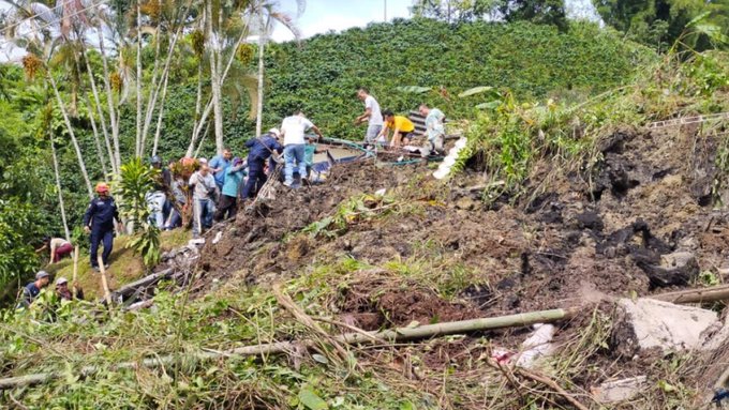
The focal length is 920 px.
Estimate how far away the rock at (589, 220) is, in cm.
996.9
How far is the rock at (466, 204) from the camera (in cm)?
1155.5
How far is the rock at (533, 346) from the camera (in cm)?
698.0
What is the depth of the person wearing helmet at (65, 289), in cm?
1166.4
